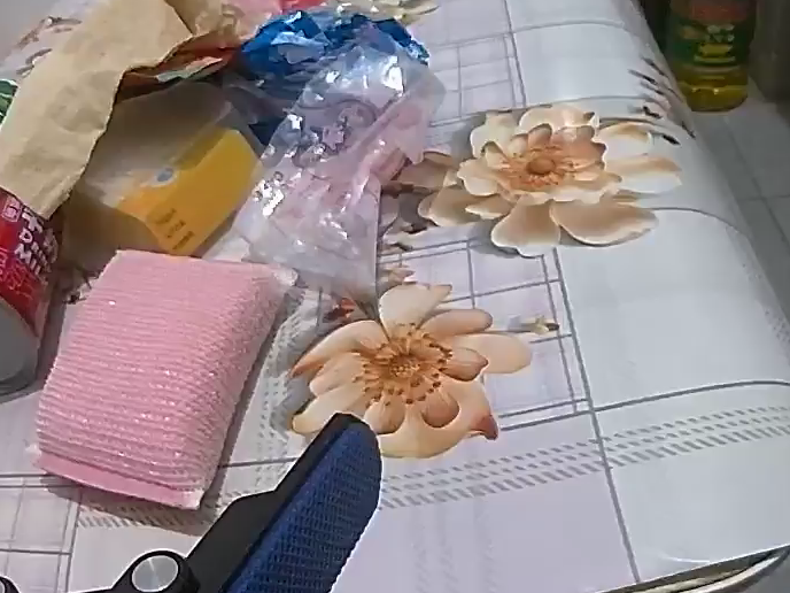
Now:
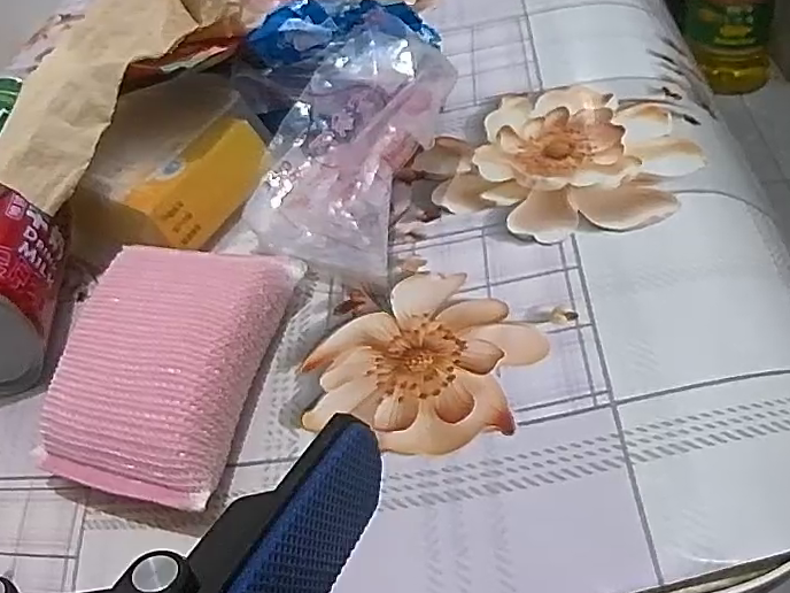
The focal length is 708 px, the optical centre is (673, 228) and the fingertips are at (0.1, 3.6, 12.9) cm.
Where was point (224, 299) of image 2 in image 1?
[218, 304]
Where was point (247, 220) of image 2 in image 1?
[238, 228]
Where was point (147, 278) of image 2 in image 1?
[142, 282]
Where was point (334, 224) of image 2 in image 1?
[325, 234]
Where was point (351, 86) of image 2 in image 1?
[342, 100]
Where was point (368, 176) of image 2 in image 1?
[357, 188]
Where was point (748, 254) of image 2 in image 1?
[724, 270]
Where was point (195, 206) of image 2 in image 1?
[188, 213]
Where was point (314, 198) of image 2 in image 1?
[304, 208]
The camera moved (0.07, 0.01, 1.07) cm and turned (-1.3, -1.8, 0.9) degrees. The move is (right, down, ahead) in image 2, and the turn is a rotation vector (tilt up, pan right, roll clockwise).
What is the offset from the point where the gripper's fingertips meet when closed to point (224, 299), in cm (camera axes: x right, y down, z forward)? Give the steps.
Match in image 1: (218, 304)
Lens distortion: too large to triangulate
Depth ~ 20.9 cm
Right of the camera ~ -15.6 cm
Down from the camera ~ 2.5 cm
From the fingertips = (right, down, depth) - fingertips = (-15.6, 2.5, 20.9) - (0.1, 3.6, 12.9) = (-15.7, -1.1, 8.0) cm
If I closed now, would that point be between the fingertips? no
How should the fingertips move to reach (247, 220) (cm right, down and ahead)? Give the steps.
Match in image 1: (238, 228)
Lens distortion: too large to triangulate
Depth ~ 25.2 cm
Right of the camera ~ -17.5 cm
Down from the camera ~ -0.3 cm
From the fingertips = (right, down, depth) - fingertips = (-17.5, -0.3, 25.2) - (0.1, 3.6, 12.9) = (-17.6, -3.9, 12.3) cm
If I closed now, would that point be between the fingertips? no
